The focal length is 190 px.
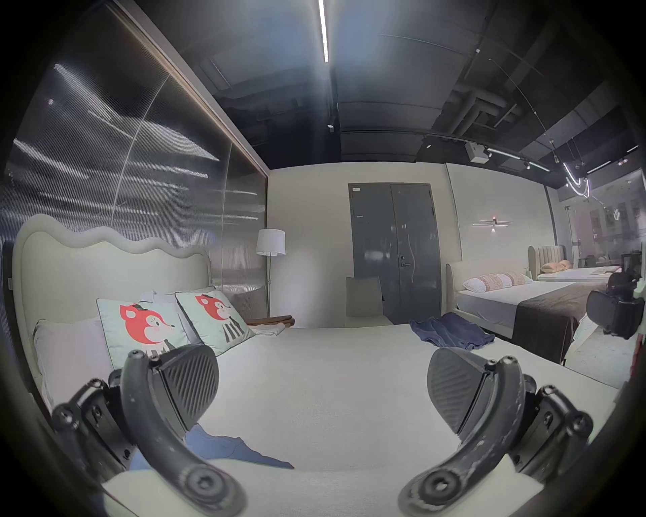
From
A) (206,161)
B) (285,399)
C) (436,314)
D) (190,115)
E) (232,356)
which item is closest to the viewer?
(285,399)

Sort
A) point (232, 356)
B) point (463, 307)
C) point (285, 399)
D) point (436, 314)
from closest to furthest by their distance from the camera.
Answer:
point (285, 399), point (232, 356), point (463, 307), point (436, 314)

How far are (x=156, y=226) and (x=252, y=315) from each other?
5.465 feet

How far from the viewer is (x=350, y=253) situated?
9.630 feet

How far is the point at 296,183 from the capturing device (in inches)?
122.13

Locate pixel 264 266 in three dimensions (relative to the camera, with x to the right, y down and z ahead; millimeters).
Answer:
(-891, 111, 2867)

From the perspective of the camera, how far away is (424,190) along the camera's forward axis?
2.86 metres

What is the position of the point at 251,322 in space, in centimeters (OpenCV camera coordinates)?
(-71.6, 63.1, 176.8)

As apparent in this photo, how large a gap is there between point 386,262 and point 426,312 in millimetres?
1084

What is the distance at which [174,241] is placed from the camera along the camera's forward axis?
45.19 inches

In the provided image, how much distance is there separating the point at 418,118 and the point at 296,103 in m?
1.96

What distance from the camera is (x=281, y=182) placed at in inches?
123.28

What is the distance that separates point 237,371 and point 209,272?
1093 millimetres

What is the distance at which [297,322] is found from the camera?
288.6cm

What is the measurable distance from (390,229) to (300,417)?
287.9 cm

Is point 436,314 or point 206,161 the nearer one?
point 206,161

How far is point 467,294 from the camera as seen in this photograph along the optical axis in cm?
217.6

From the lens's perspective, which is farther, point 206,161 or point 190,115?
point 206,161

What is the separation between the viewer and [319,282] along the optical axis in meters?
2.93

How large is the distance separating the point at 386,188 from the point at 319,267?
1.70 m

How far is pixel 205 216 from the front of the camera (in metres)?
1.55

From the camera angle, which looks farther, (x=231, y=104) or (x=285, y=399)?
(x=231, y=104)

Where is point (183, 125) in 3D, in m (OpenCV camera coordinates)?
(-1.212, -1.165, 1.097)
